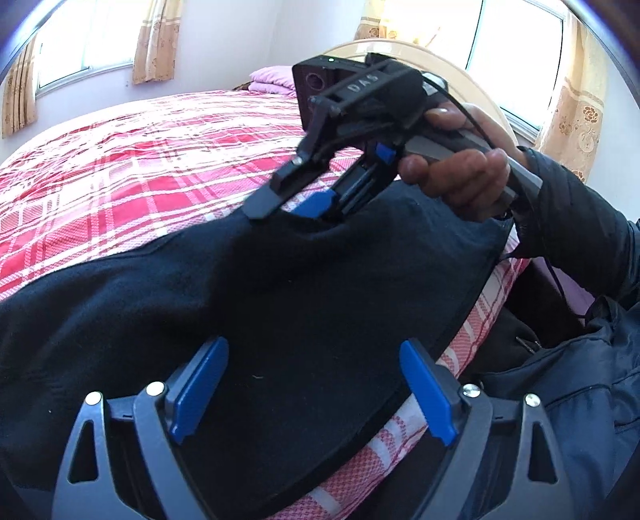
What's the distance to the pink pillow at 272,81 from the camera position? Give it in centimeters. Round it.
109 cm from the camera.

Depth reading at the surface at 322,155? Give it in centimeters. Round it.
12 cm or so.

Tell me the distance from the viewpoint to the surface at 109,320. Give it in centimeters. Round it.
The camera is 8 cm from the surface at 109,320.

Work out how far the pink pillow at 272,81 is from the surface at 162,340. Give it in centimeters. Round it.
Roughly 153 cm in a straight line.

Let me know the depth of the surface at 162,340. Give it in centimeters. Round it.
Close to 9 cm.

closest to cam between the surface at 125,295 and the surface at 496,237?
The closer one is the surface at 125,295.

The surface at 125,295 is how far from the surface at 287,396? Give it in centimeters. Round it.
About 9 cm apart.

